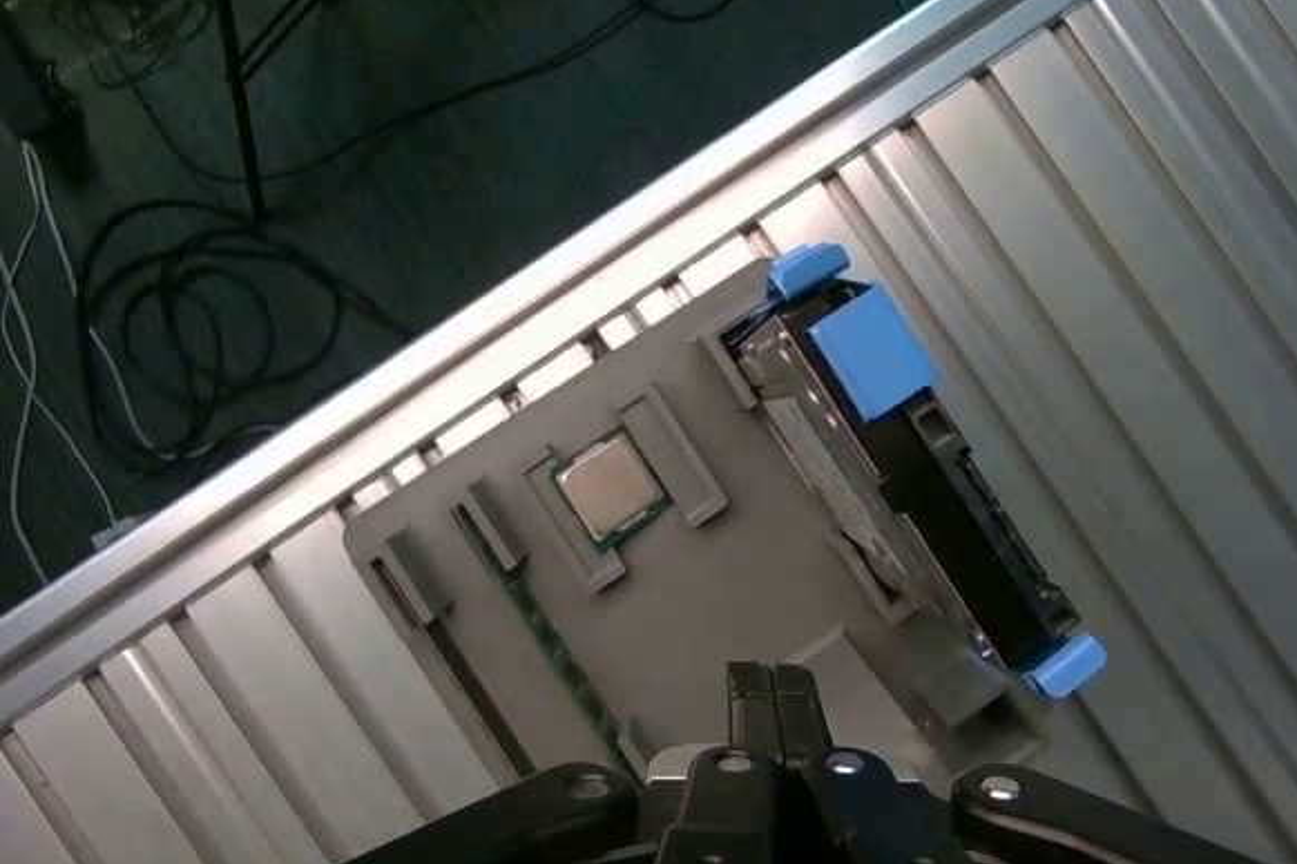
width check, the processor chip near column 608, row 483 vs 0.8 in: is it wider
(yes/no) Yes
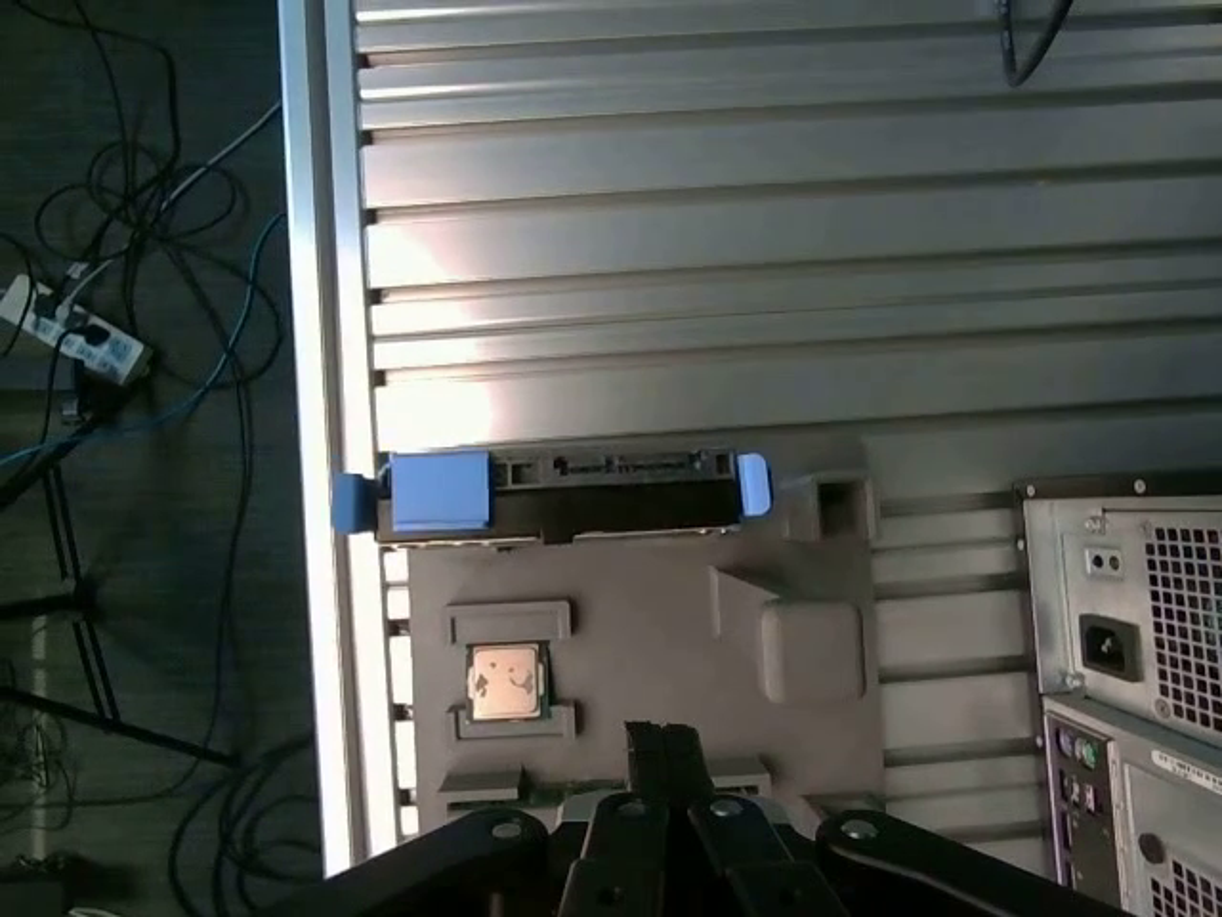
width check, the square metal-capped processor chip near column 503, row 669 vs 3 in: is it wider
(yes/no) No
